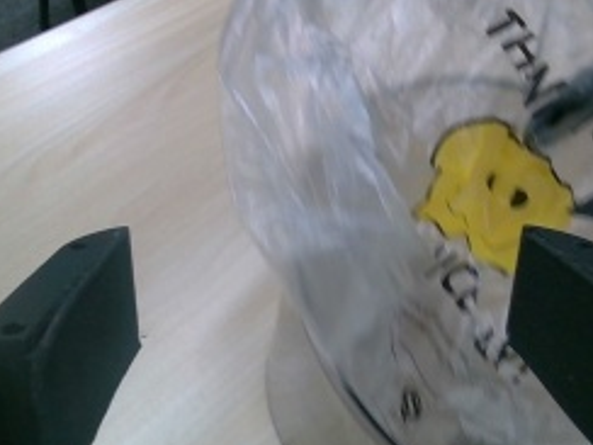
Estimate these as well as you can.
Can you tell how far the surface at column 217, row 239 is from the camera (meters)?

0.338 meters

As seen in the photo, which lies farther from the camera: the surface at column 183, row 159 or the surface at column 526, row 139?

the surface at column 183, row 159

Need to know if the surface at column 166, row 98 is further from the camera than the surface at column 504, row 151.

yes

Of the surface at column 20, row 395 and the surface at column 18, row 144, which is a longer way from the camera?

the surface at column 18, row 144

